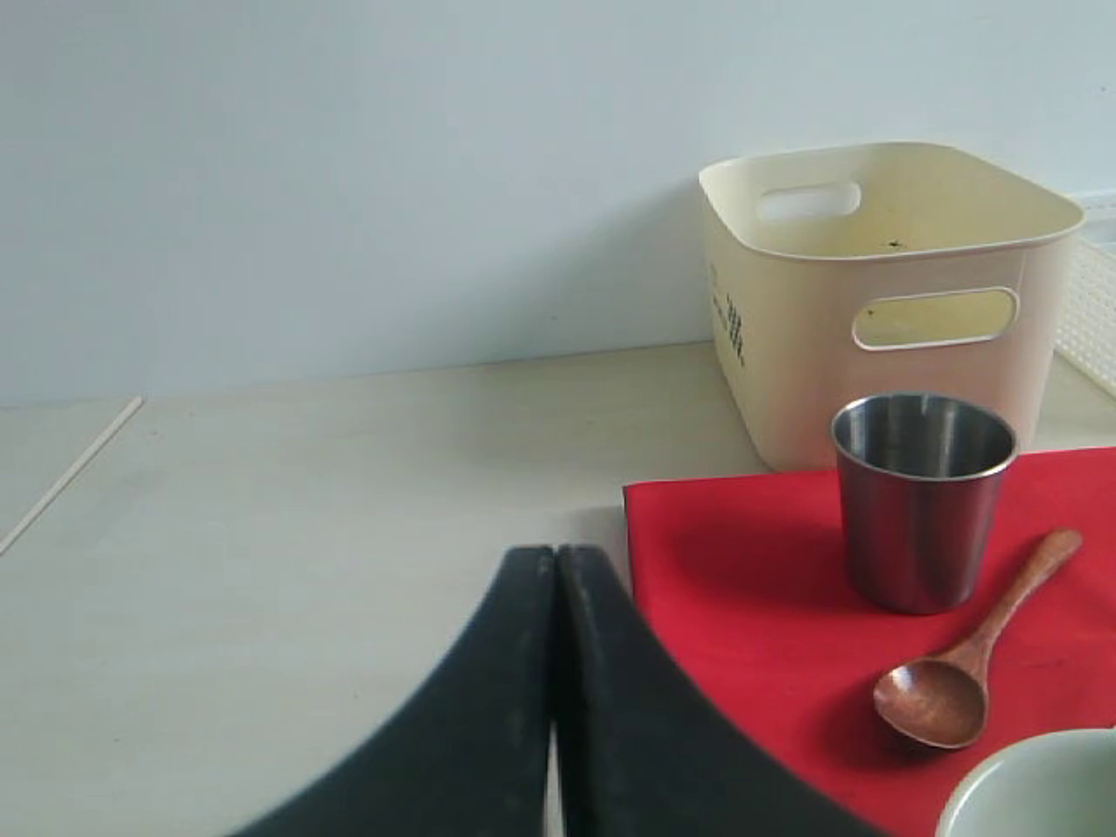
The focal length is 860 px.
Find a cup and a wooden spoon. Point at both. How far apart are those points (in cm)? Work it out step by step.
Cup: pixel (925, 457), depth ≈ 39.6 cm
Wooden spoon: pixel (932, 698), depth ≈ 32.6 cm
Gap across the image ≈ 8.9 cm
Depth gap = 39.6 − 32.6 = 7.0 cm
Total distance = √(gap across the image² + depth gap²) = √(8.9² + 7.0²) = 11.3 cm
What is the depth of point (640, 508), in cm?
46.9
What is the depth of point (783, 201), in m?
0.638
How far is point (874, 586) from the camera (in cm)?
38.1
